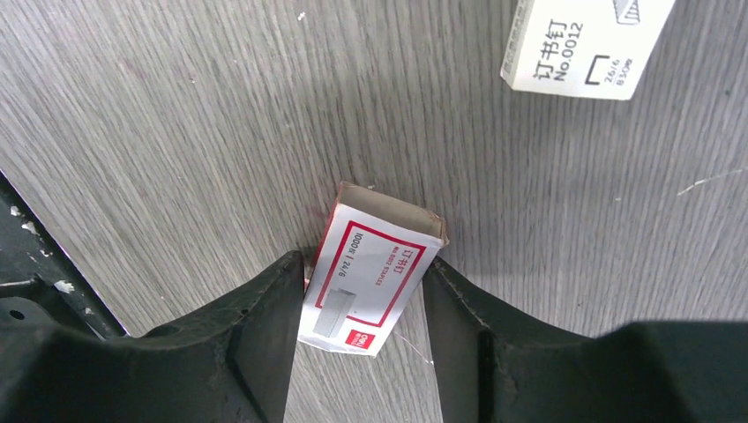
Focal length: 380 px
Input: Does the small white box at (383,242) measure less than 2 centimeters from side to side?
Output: no
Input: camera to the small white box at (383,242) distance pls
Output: approx. 12.6 centimeters
